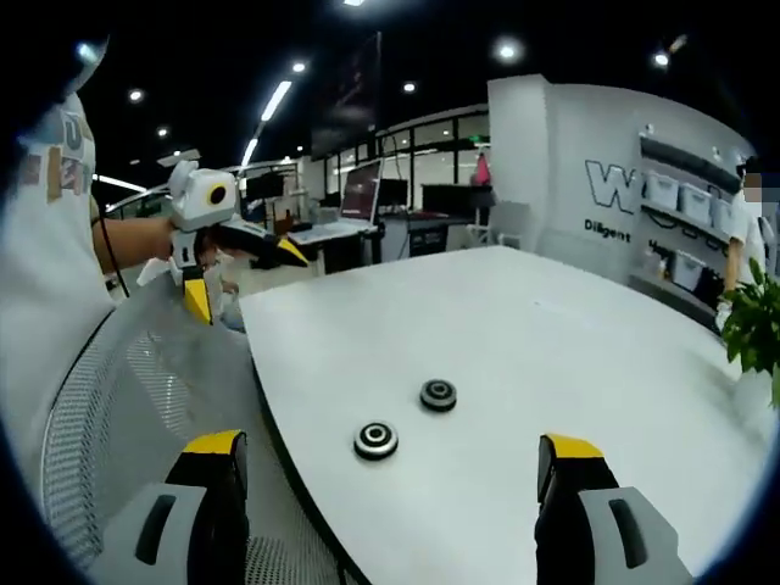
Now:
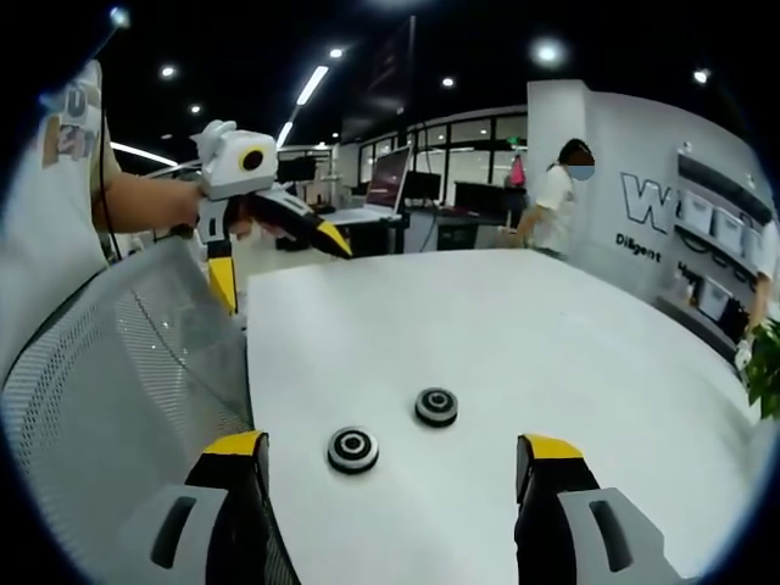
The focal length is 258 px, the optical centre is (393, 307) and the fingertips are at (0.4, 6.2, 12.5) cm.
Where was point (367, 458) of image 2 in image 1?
[388, 445]
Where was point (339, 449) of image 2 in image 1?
[364, 439]
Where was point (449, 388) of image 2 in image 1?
[447, 378]
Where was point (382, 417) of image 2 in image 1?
[392, 408]
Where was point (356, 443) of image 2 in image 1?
[378, 433]
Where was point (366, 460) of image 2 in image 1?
[387, 446]
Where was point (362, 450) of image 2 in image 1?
[384, 438]
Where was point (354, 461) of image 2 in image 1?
[377, 448]
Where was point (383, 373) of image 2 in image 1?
[386, 372]
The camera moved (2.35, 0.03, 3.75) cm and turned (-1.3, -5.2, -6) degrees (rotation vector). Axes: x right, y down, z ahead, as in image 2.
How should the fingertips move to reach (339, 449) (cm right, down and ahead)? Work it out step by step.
Same point in image 1: (364, 439)
Lens distortion: large, but it has little effect on this depth
With the camera's turn undone = (364, 439) rotated by (1.3, 5.2, 6) degrees = (375, 428)
Parallax in x = 375 - 339 = 36 px
Pixels from centre = 375 - 393 = -18 px
Depth = (focal length * move right - pixels from centre * move ahead) / parallax = (258 * 2.35 - (-18) * 3.75) / 36 = (606.3 - (-67.5)) / 36 = 673.8 / 36 = 18.7 cm
Right of the camera ≈ -4.5 cm
Down from the camera ≈ 11.7 cm
Offset = (right, down, depth) - fingertips = (-4.5, 11.7, 18.7) - (0.4, 6.2, 12.5) = (-4.9, 5.5, 6.2) cm
Between the fingers? no
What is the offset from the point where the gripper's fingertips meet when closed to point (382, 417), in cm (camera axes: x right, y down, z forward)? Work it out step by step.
Same point in image 1: (392, 408)
Lens distortion: small
With the camera's turn undone = (392, 408) rotated by (1.3, 5.2, 6) degrees = (405, 402)
Parallax in x = 405 - 382 = 23 px
Pixels from centre = 405 - 393 = 12 px
Depth = (focal length * move right - pixels from centre * move ahead) / parallax = (258 * 2.35 - 12 * 3.75) / 23 = (606.3 - 45) / 23 = 561.3 / 23 = 24.4 cm
Right of the camera ≈ -1.2 cm
Down from the camera ≈ 11.1 cm
Offset = (right, down, depth) - fingertips = (-1.2, 11.1, 24.4) - (0.4, 6.2, 12.5) = (-1.6, 4.9, 11.9) cm
Between the fingers? no
